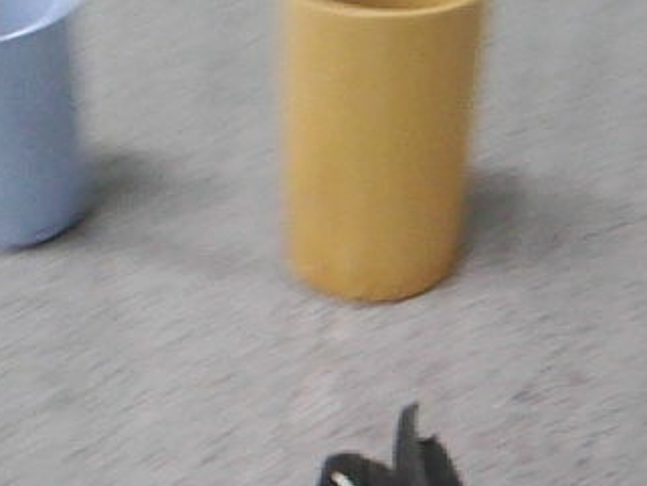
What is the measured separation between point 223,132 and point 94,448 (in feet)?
0.719

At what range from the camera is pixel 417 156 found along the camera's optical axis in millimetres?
378

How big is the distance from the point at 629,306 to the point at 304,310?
0.138 metres

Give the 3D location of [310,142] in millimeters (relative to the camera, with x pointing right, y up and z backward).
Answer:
(-5, 38, -379)

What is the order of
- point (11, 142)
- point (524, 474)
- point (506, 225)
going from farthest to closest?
1. point (506, 225)
2. point (11, 142)
3. point (524, 474)

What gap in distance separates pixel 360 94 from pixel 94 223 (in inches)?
6.86

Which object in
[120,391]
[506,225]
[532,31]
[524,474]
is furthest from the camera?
[532,31]

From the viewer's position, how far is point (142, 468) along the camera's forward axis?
356mm

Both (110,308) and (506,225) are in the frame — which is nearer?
(110,308)

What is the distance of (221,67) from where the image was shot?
595 millimetres

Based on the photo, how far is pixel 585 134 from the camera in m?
0.525

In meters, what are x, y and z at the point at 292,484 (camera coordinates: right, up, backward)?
(-0.011, -0.084, -0.348)

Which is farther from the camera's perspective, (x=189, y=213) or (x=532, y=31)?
(x=532, y=31)

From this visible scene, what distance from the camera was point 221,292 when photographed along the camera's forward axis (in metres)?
0.431

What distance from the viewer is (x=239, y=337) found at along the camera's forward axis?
1.341ft

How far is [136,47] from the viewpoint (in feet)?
2.033

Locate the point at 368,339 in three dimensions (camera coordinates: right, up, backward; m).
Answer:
(0.019, -0.039, -0.405)

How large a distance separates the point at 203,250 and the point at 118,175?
0.264ft

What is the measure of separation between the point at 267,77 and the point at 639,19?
24.4cm

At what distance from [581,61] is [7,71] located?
34.2 centimetres

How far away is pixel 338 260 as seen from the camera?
407 millimetres

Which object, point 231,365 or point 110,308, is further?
point 110,308

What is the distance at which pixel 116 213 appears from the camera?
480 millimetres
